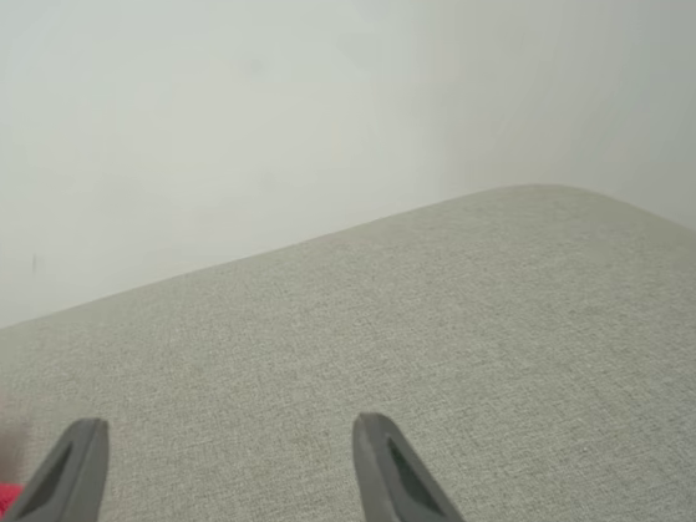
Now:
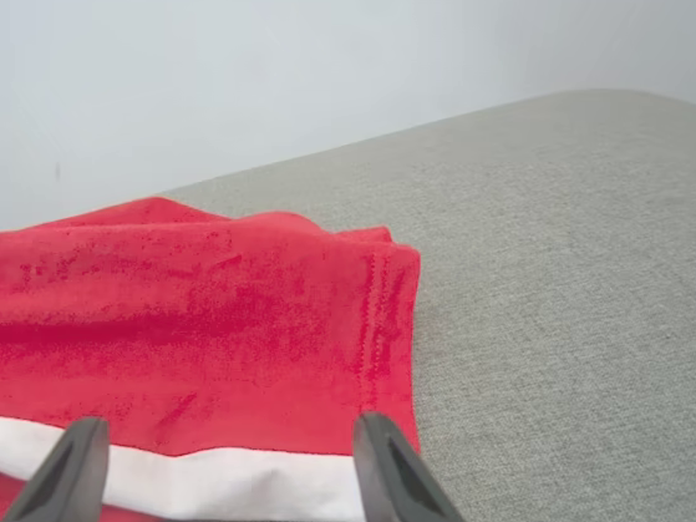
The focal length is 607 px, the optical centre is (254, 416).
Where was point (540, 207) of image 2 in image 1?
[476, 317]
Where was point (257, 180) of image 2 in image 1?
[221, 283]
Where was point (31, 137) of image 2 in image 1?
[6, 234]
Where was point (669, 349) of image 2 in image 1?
[587, 462]
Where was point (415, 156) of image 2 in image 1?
[364, 260]
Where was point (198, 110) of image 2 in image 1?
[164, 205]
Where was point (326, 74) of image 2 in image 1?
[283, 170]
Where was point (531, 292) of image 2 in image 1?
[467, 406]
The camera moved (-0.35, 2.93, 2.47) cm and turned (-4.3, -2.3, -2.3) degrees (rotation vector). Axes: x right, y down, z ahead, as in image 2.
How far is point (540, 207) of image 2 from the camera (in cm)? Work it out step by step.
Same point in image 1: (476, 317)
Lens distortion: small
Corrected for the turn = (476, 317) rotated by (4.3, 2.3, 2.3) degrees = (512, 277)
Shift in y = 277 - 207 = 70 px
Pixels from centre = 277 - 416 = -139 px
Depth = (focal length × move down - pixels from centre × move ahead) / shift = (607 × 2.93 - (-139) × 2.47) / 70 = (1778.51 - (-343.33)) / 70 = 2121.84 / 70 = 30.3 cm
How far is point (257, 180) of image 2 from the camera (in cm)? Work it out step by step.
Same point in image 1: (221, 283)
Lens distortion: small
Corrected for the turn = (221, 283) rotated by (4.3, 2.3, 2.3) degrees = (251, 234)
Shift in y = 234 - 180 = 54 px
Pixels from centre = 234 - 416 = -182 px
Depth = (focal length × move down - pixels from centre × move ahead) / shift = (607 × 2.93 - (-182) × 2.47) / 54 = (1778.51 - (-449.54)) / 54 = 2228.05 / 54 = 41.3 cm
